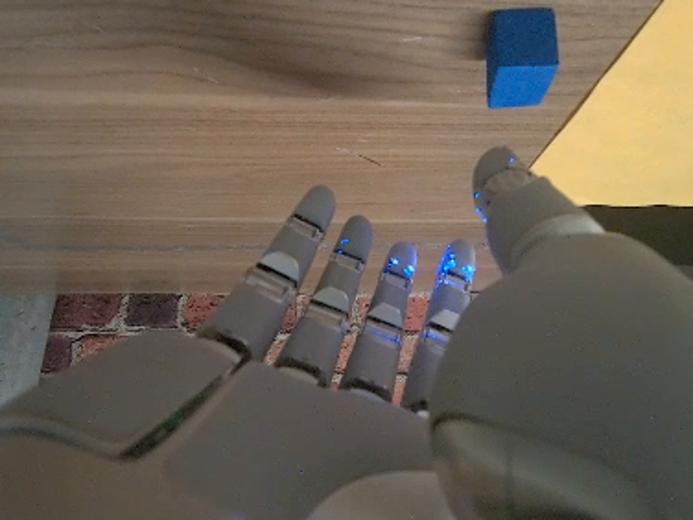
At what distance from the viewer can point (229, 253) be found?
506 mm

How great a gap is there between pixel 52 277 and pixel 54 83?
46.7 centimetres

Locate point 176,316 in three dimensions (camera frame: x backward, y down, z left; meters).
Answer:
(-0.733, 0.091, 0.282)

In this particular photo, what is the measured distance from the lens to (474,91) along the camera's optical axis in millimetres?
218

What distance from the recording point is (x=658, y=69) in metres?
0.193

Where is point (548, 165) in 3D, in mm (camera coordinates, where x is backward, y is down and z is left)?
(-285, -63, -147)

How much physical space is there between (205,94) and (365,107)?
0.084 meters

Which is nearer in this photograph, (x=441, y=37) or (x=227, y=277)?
(x=441, y=37)

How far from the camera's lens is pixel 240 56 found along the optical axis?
206 mm

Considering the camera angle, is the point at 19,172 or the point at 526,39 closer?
the point at 526,39

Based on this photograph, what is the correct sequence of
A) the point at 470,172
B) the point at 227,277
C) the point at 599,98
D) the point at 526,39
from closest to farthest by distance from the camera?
the point at 526,39
the point at 599,98
the point at 470,172
the point at 227,277

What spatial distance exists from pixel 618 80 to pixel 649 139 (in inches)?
2.92

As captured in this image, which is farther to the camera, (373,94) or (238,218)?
(238,218)

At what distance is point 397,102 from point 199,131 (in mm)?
121

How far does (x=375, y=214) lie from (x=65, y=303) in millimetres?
617

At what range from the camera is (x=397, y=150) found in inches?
10.88

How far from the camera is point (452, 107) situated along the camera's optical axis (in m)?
0.233

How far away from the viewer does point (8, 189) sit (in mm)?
353

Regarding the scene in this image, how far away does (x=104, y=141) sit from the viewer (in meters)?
0.281

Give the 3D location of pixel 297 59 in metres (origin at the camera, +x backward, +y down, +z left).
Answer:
(-0.206, -0.086, 0.021)

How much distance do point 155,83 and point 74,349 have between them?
0.643 meters

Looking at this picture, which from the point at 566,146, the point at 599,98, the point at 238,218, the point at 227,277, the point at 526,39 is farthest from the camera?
the point at 227,277

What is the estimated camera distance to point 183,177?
32.6 cm
